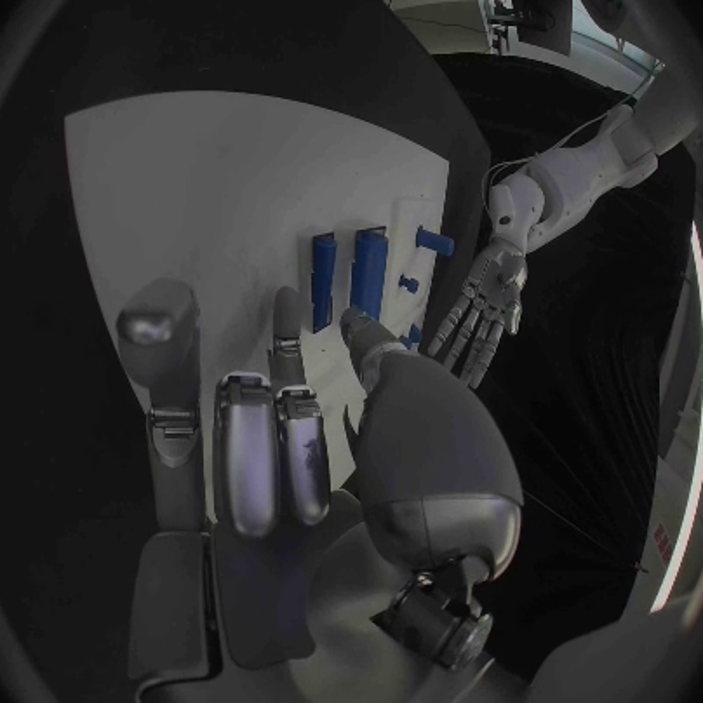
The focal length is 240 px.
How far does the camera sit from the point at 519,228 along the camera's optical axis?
11.91 inches

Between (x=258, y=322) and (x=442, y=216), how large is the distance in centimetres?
32.3

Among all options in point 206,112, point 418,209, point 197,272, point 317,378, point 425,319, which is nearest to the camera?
point 206,112

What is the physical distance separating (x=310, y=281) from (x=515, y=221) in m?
0.345

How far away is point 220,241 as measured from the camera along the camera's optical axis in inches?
4.04

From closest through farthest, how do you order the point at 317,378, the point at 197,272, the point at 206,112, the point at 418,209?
the point at 206,112
the point at 197,272
the point at 317,378
the point at 418,209

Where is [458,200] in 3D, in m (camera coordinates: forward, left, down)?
(0.379, -0.201, -0.221)

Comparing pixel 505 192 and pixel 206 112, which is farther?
pixel 505 192

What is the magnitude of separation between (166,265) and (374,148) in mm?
168

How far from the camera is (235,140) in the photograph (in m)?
0.087

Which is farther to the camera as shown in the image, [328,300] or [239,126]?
[328,300]

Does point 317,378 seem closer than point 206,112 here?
No

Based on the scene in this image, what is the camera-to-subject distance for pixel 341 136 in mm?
137

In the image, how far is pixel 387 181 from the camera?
19.4 cm

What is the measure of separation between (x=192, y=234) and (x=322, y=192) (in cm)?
8.7

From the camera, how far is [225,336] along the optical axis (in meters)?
0.124

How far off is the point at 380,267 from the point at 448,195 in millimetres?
262

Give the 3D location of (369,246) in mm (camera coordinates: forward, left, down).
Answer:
(155, -13, -58)

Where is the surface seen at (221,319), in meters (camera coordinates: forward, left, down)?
(0.119, 0.073, -0.015)

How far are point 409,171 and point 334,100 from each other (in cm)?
12.1

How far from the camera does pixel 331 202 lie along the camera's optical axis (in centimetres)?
15.1

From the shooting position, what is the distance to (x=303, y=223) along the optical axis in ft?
0.456

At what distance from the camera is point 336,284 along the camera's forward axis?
0.184 metres
